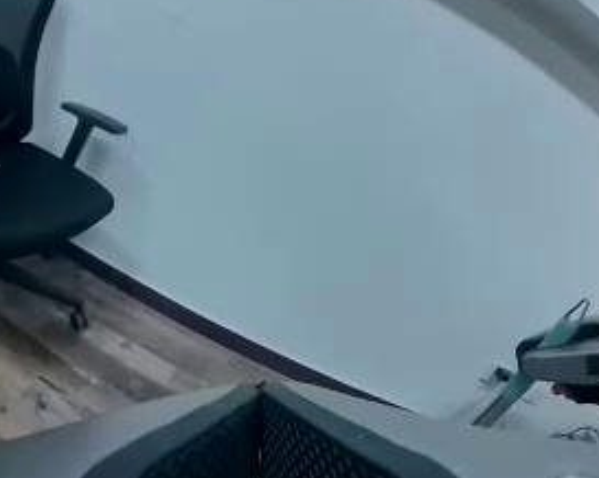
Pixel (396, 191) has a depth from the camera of 971 millimetres.
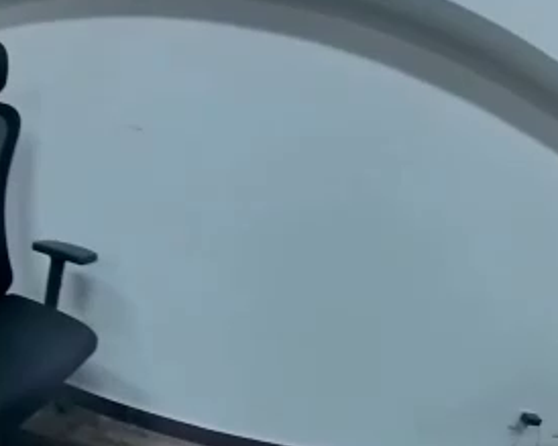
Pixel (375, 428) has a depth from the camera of 872 millimetres.
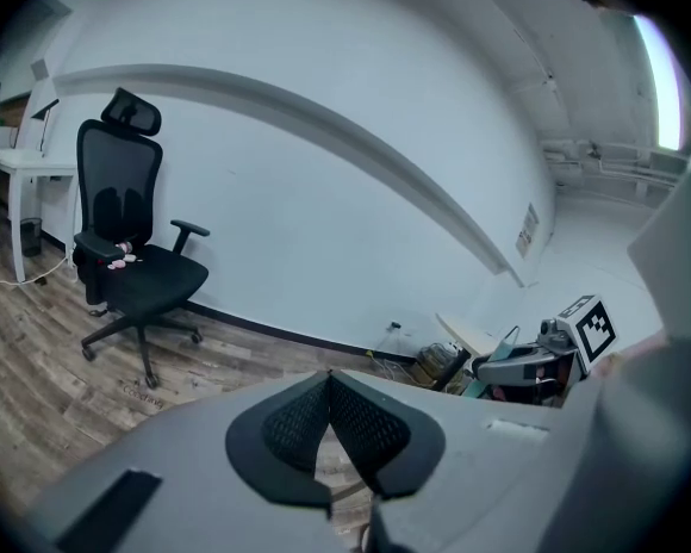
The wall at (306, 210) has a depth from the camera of 1047 millimetres.
